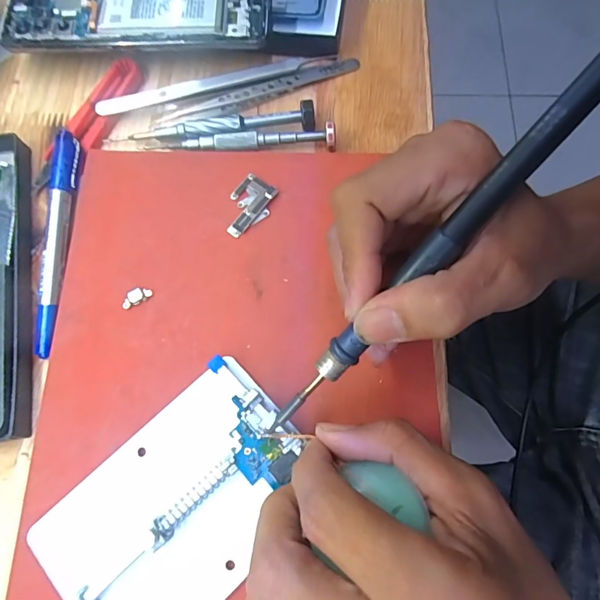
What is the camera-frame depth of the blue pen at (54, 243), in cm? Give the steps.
Edge pixels: (70, 132), (37, 356)
Physical span across the line of sight ≈ 12.4 cm
Apparent span = √((70 - 37)² + (356 - 132)²) = 226 px
Focal length ≈ 410 px
Distance from the camera = focal length · physical span / apparent span = 410 · 12.4 / 226 = 22.5 cm
